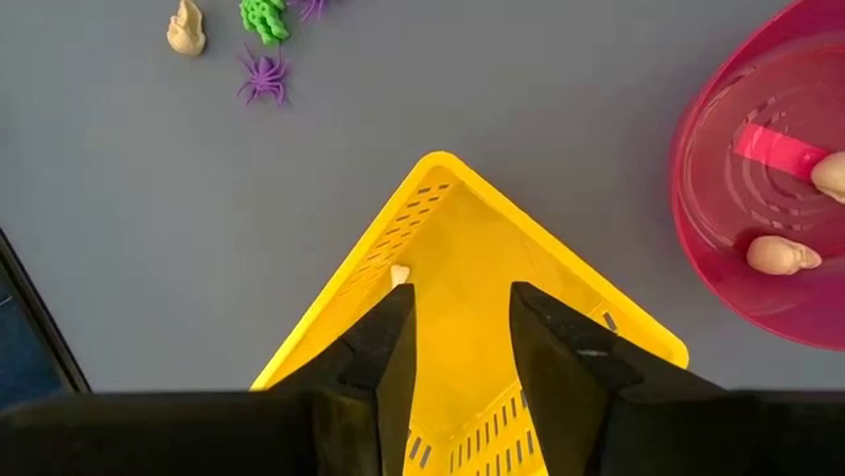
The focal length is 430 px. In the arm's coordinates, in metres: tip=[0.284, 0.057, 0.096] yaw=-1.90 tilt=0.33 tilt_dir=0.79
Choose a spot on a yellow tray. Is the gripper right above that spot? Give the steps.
Yellow tray: at (450, 230)
Where the gripper would land: (505, 232)
Gap right in the image ≈ -0.025 m
Gap up in the image ≈ 0.000 m
Image right, in the arm's axes = (cos(yaw), sin(yaw)) = (cos(-1.90), sin(-1.90)) = (-0.323, -0.946)
Image up, in the arm's axes = (-sin(yaw), cos(yaw)) = (0.946, -0.323)
Move = gap right × image right + gap up × image up = -0.025 × (-0.323, -0.946) + 0.000 × (0.946, -0.323) = (0.008, 0.024) m
Target = tip + move = (0.284, 0.057) + (0.008, 0.024) = (0.292, 0.081) m
Distance to move = √(0.008² + 0.024²) = 0.025 m
Lined up (within 0.02 m)? 0.025 ≥ 0.02, so no
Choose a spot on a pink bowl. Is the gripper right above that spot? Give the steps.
Pink bowl: at (761, 126)
Where the gripper would land: (505, 232)
Gap right in the image ≈ 0.096 m
Gap up in the image ≈ 0.048 m
Image right, in the arm's axes = (cos(yaw), sin(yaw)) = (cos(-1.90), sin(-1.90)) = (-0.323, -0.946)
Image up, in the arm's axes = (-sin(yaw), cos(yaw)) = (0.946, -0.323)
Move = gap right × image right + gap up × image up = 0.096 × (-0.323, -0.946) + 0.048 × (0.946, -0.323) = (0.014, -0.106) m
Target = tip + move = (0.284, 0.057) + (0.014, -0.106) = (0.298, -0.049) m
Distance to move = √(0.014² + (-0.106)²) = 0.107 m
Lined up (within 0.02 m)? 0.107 ≥ 0.02, so no
